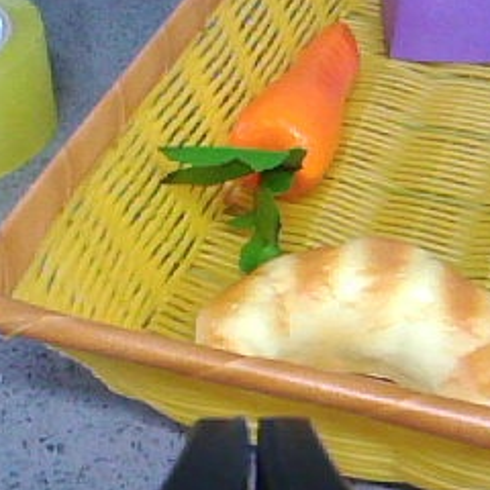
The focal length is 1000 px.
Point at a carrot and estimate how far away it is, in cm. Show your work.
Pixel: (295, 111)
Edges: (281, 77), (340, 137)
Size in pixels = √((340 - 281)² + (137 - 77)²) = 84 px
Real size ≈ 3.6 cm
Depth = focal length × real size / size in pixels = 1000 × 3.6 / 84 = 42.9 cm
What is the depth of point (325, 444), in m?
0.29
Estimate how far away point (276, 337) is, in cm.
30.9
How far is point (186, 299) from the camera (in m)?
0.36
